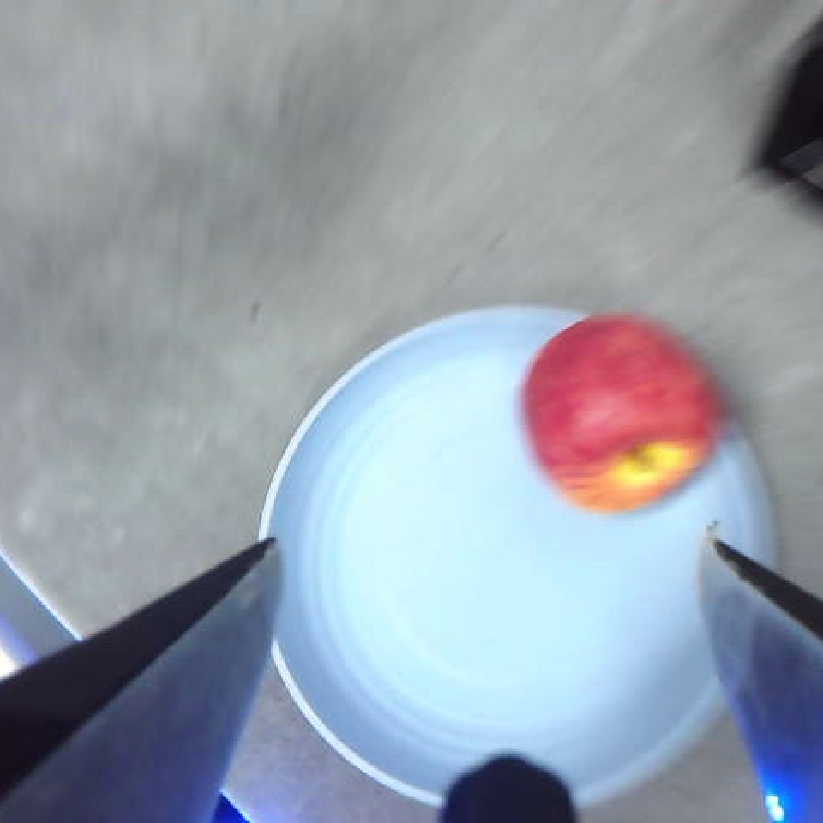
To bring the tool in line with the plate at (432, 583), nudge it left.
To bring the tool in line with the apple at (621, 412), nudge it right.
To bring the jaws onto the plate at (432, 583) vertically in the wrist view, the gripper should travel 11 cm down.
To be level with the apple at (621, 412), the gripper must still advance 13 cm.
The approach-axis offset between the TCP and the plate at (432, 583) is 16 cm.
